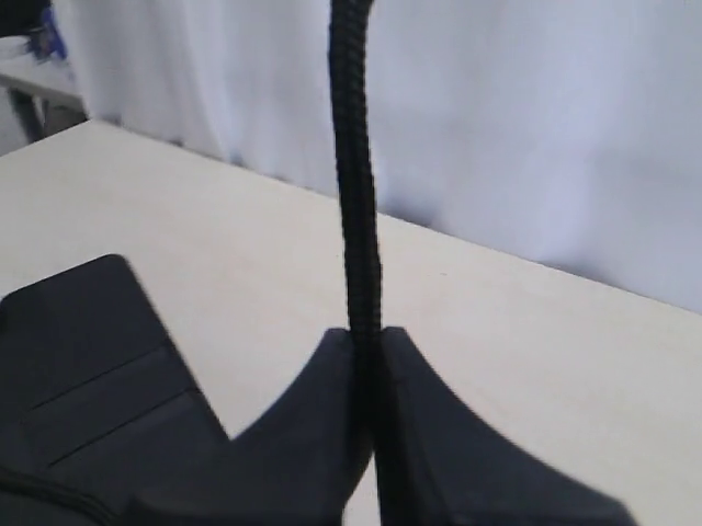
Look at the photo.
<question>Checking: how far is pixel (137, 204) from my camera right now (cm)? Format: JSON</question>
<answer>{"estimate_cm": 62.2}</answer>
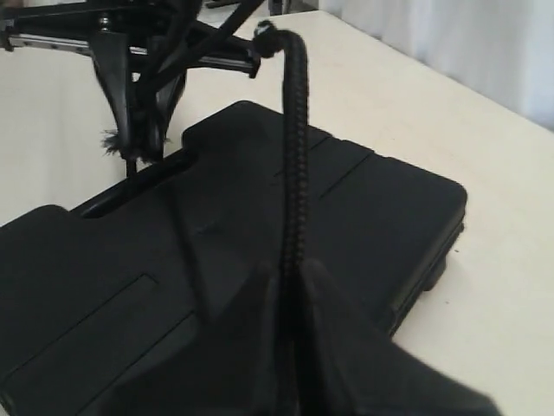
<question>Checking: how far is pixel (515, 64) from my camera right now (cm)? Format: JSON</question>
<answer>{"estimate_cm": 51.0}</answer>
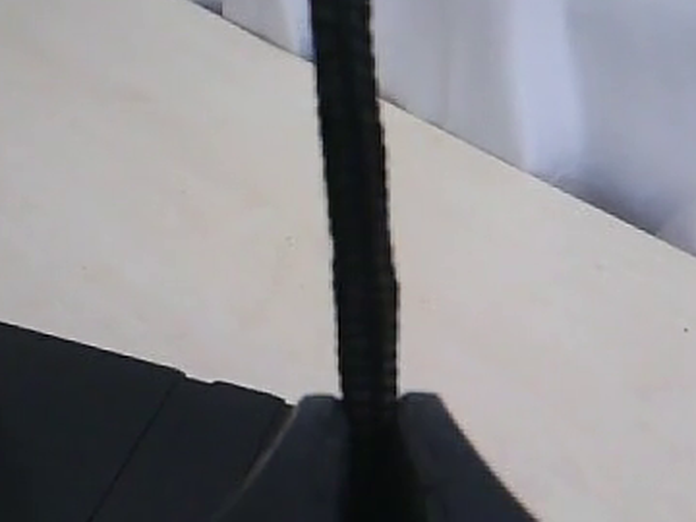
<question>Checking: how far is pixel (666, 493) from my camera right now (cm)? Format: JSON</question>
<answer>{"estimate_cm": 39.4}</answer>
